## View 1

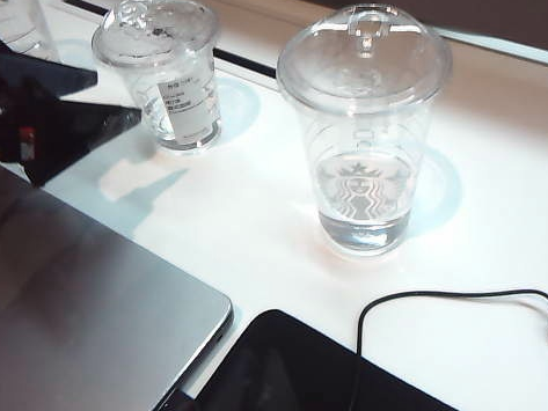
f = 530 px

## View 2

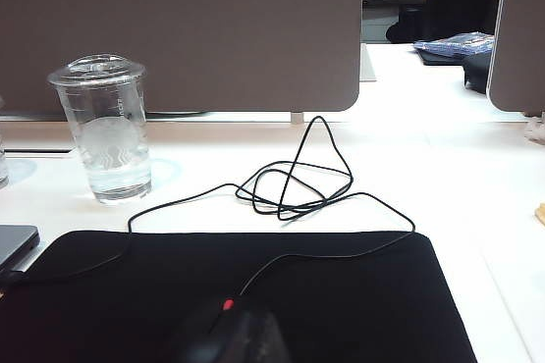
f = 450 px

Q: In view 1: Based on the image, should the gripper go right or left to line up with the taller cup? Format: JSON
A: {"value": "right"}
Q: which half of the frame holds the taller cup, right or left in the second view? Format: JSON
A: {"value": "left"}
